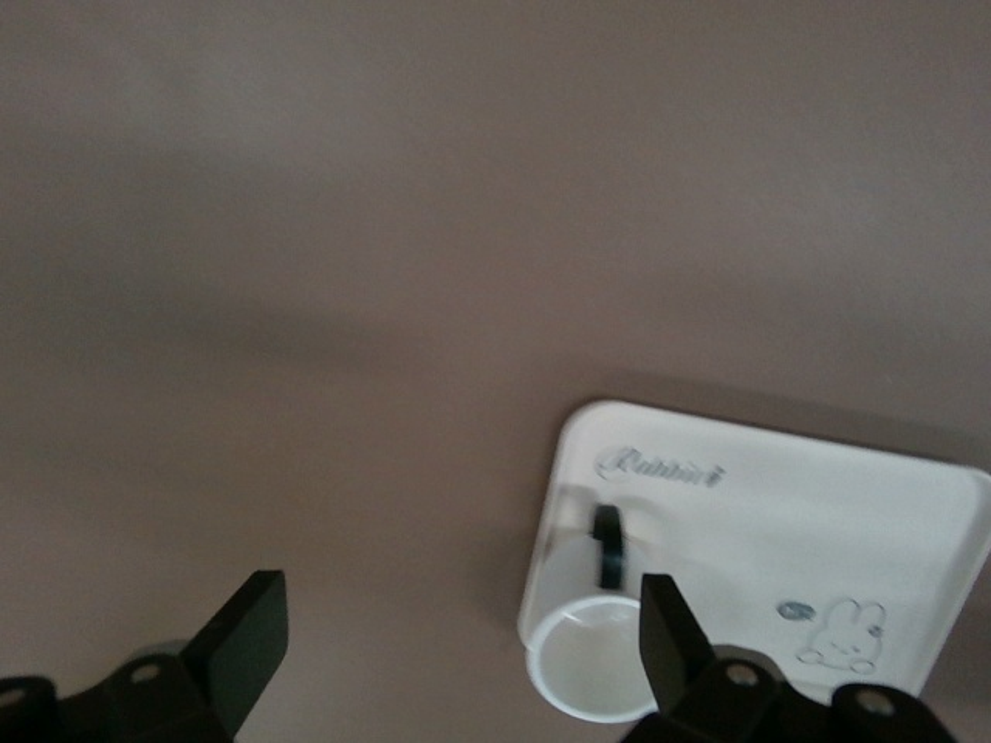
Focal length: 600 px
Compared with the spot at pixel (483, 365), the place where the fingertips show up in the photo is lower.
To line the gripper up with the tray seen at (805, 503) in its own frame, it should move 23 cm to the right and 5 cm down.
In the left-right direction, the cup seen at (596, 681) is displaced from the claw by 7 cm to the right.
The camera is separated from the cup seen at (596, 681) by 40 cm.
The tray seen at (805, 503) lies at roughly 42 cm from the camera.
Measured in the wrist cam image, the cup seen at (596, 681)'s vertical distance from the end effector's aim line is 16 cm down.
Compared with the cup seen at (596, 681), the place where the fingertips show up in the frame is higher.
